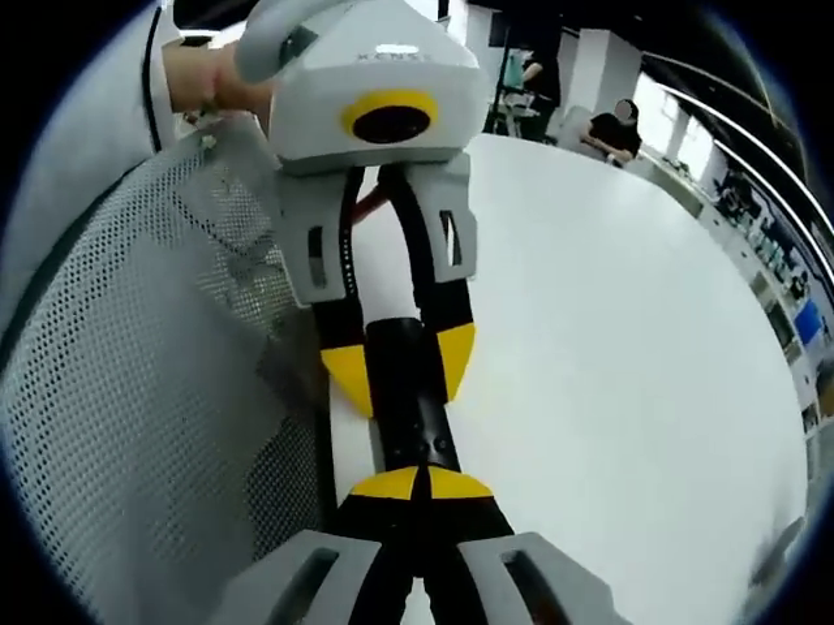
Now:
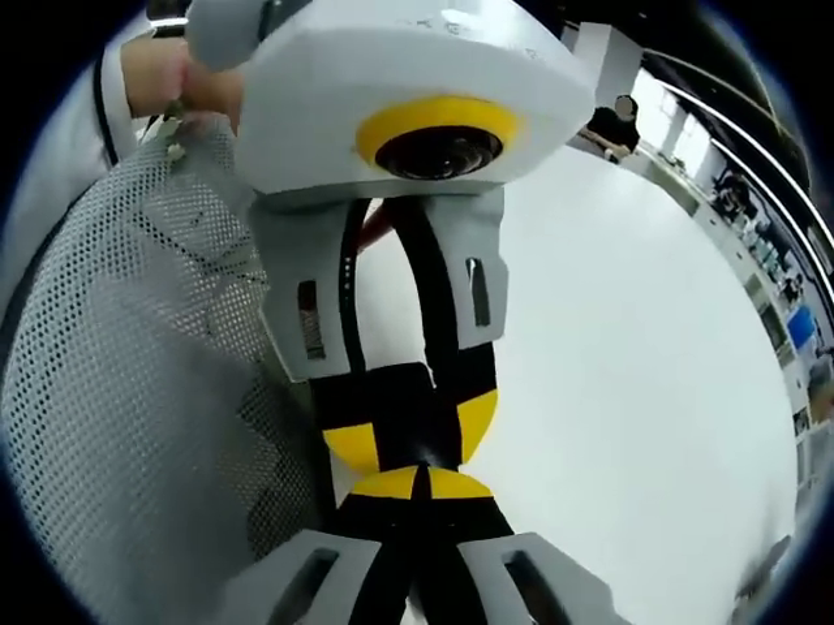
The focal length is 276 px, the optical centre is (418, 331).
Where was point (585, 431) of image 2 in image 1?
[572, 386]
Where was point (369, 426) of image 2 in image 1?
[360, 348]
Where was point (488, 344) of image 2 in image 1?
[461, 280]
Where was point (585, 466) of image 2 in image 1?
[574, 420]
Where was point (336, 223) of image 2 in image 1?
[338, 183]
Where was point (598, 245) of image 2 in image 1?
[587, 232]
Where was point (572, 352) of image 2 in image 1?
[557, 317]
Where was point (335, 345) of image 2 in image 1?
[334, 274]
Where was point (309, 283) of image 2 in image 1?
[317, 228]
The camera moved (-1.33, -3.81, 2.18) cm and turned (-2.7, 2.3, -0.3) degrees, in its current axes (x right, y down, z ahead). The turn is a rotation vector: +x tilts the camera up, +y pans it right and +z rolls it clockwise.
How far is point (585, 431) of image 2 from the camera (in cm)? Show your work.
Match in image 1: (572, 386)
Lens distortion: too large to triangulate
Depth: about 15.9 cm
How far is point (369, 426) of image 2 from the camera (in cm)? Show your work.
Match in image 1: (360, 348)
Lens distortion: small
With the camera's turn undone = (360, 348) rotated by (2.7, -2.3, 0.3) degrees = (348, 335)
Disparity in y = 335 - 426 = -91 px
Pixels from centre = 335 - 331 = 4 px
Depth = (focal length * move down - pixels from centre * move ahead) / disparity = (276 * (-3.81) - 4 * 2.18) / (-91) = (-1051.56 - 8.72) / (-91) = -1060.28 / (-91) = 11.7 cm
